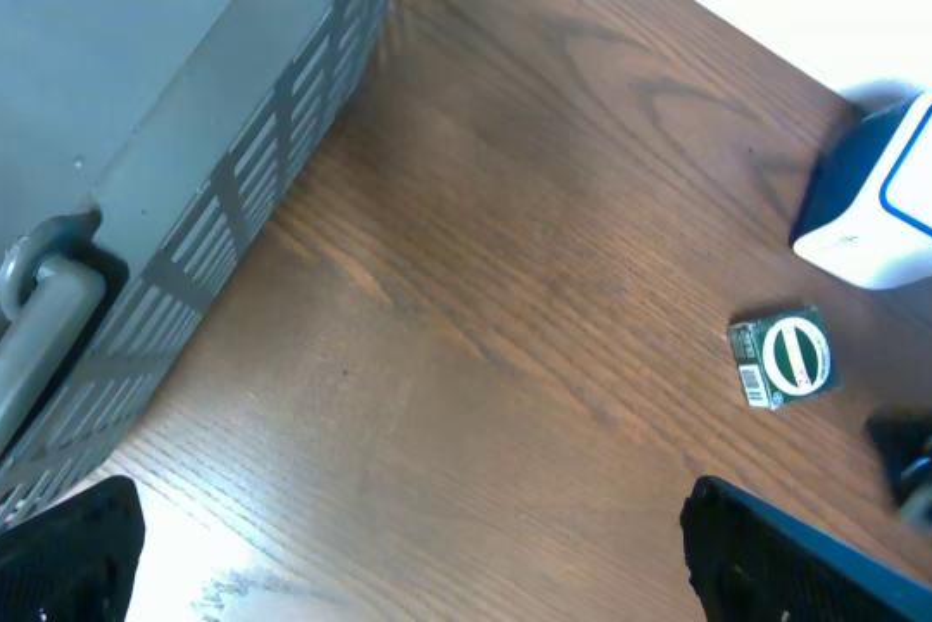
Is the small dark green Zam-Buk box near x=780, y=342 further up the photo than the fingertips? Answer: yes
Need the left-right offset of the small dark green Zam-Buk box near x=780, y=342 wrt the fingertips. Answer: 272 millimeters right
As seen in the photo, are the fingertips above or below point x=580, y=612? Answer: above
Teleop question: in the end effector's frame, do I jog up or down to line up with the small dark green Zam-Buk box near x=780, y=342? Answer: down
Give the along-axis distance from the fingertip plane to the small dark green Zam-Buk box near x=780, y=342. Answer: 285 millimeters
